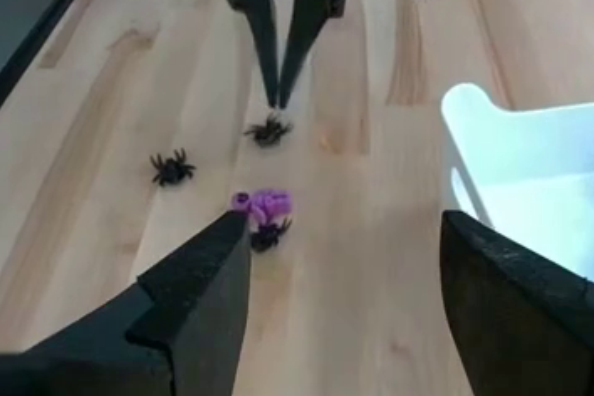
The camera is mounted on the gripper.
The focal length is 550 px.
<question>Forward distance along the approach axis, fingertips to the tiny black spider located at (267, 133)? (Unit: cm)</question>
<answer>25.4</answer>
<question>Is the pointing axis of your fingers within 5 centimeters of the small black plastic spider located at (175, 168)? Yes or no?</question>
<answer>No.</answer>
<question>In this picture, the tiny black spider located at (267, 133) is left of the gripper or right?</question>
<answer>left</answer>
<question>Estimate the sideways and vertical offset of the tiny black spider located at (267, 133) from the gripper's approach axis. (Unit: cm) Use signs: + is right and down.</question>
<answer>-3.6, 6.4</answer>
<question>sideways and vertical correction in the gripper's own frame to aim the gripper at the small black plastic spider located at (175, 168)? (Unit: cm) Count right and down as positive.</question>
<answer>-9.3, 7.8</answer>
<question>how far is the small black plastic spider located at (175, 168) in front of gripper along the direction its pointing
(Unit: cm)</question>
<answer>22.6</answer>
